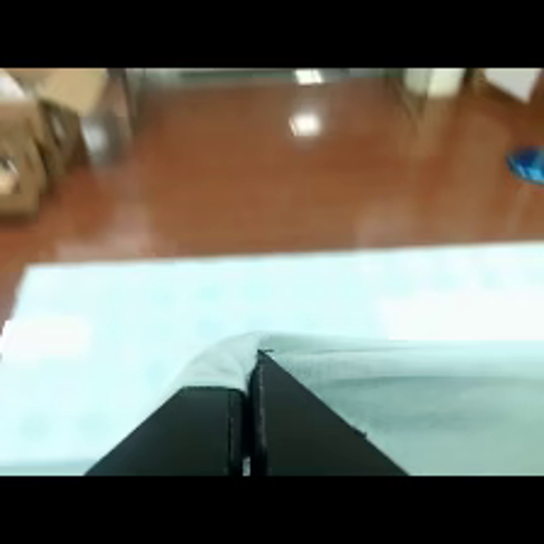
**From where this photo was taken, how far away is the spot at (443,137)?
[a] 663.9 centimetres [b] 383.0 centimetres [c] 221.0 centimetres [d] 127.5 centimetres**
[d]

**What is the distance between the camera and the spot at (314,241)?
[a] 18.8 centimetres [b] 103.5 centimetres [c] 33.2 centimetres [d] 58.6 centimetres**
[b]

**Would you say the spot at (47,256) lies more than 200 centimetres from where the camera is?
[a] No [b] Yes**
[a]

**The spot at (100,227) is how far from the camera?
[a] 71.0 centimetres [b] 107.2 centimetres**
[b]

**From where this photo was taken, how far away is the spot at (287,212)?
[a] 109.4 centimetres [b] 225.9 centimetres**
[a]

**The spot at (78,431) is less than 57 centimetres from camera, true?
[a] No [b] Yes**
[a]

